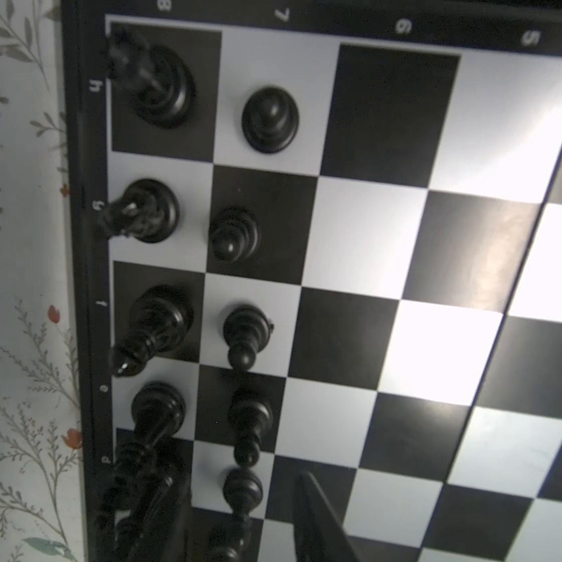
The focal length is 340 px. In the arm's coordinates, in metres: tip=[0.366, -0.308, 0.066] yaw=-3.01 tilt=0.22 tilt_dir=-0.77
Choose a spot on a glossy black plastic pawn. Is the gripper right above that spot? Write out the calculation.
Glossy black plastic pawn: pixel (248, 327)
Going straight down, the gripper lands at: (247, 439)
Gap right in the picture ≈ 0.000 m
Gap up in the picture ≈ 0.037 m
Picture right, in the arm's axes = (cos(yaw), sin(yaw)) = (cos(-3.01), sin(-3.01)) = (-0.991, -0.131)
Picture up, in the arm's axes = (-sin(yaw), cos(yaw)) = (0.131, -0.991)
Move = gap right * picture right + gap up * picture up = 0.000 * (-0.991, -0.131) + 0.037 * (0.131, -0.991) = (0.005, -0.037) m
Goal = tip + move = (0.366, -0.308) + (0.005, -0.037) = (0.371, -0.345) m
Length of the move = sqrt(0.005^2 + (-0.037)^2) = 0.037 m
Lined up (within 0.02 m)? 0.037 >= 0.02, so no
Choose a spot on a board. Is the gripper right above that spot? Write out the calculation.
Board: pixel (483, 274)
Going straight down, the gripper lands at: (247, 439)
Gap right in the picture ≈ 0.071 m
Gap up in the picture ≈ 0.053 m
Picture right, in the arm's axes = (cos(yaw), sin(yaw)) = (cos(-3.01), sin(-3.01)) = (-0.991, -0.131)
Picture up, in the arm's axes = (-sin(yaw), cos(yaw)) = (0.131, -0.991)
Move = gap right * picture right + gap up * picture up = 0.071 * (-0.991, -0.131) + 0.053 * (0.131, -0.991) = (-0.063, -0.062) m
Goal = tip + move = (0.366, -0.308) + (-0.063, -0.062) = (0.303, -0.370) m
Length of the move = sqrt((-0.063)^2 + (-0.062)^2) = 0.088 m
Lined up (within 0.02 m)? 0.088 >= 0.02, so no
